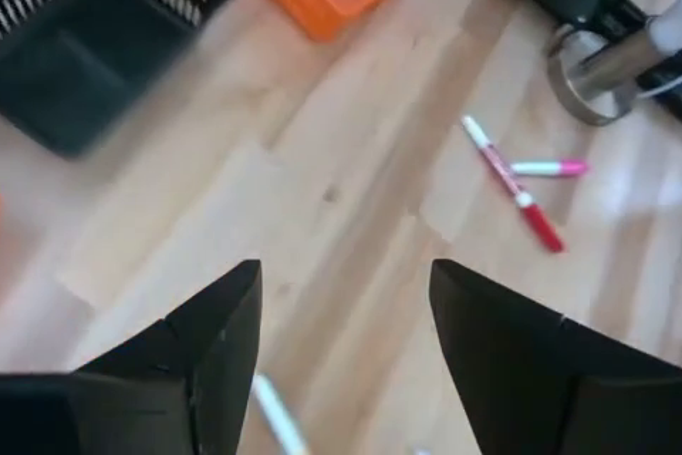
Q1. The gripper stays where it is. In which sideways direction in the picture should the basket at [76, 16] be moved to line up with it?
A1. Right

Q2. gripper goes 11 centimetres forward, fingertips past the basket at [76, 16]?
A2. No

